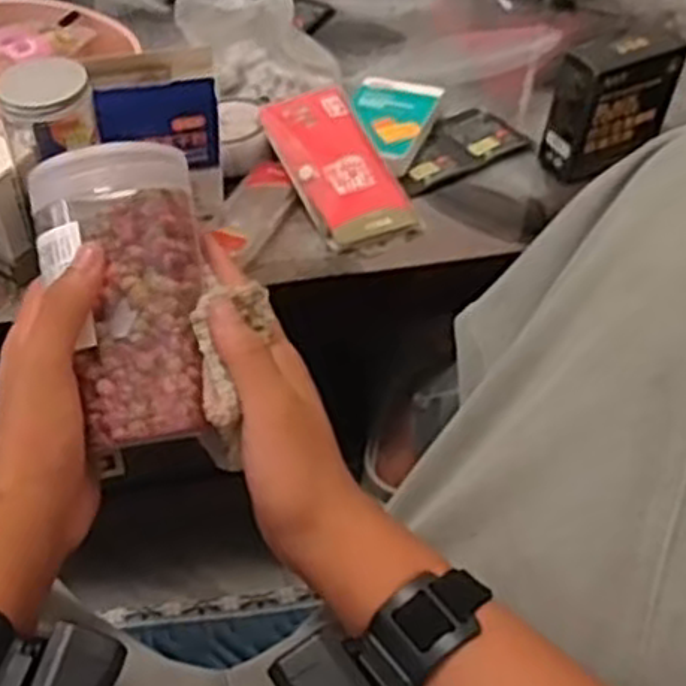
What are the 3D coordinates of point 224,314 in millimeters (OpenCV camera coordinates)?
(-59, -12, 471)

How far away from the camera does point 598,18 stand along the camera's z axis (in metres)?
1.093

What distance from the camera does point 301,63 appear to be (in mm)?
948

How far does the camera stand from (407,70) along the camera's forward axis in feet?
3.357

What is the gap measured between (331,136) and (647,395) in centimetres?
44.2

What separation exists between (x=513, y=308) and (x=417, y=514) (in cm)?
19.2

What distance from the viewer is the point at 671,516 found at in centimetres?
48.2

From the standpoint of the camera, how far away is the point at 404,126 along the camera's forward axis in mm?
897

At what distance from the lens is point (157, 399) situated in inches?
18.01

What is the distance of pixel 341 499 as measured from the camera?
454 mm

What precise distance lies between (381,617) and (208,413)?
0.125 metres

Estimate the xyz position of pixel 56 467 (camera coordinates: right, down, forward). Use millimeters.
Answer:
(-133, 57, 431)

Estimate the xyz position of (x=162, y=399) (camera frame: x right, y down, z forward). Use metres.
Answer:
(-0.087, 0.028, 0.458)

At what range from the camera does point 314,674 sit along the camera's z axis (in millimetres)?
424

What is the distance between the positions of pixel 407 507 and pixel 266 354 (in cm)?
13.8

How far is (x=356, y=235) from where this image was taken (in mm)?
818
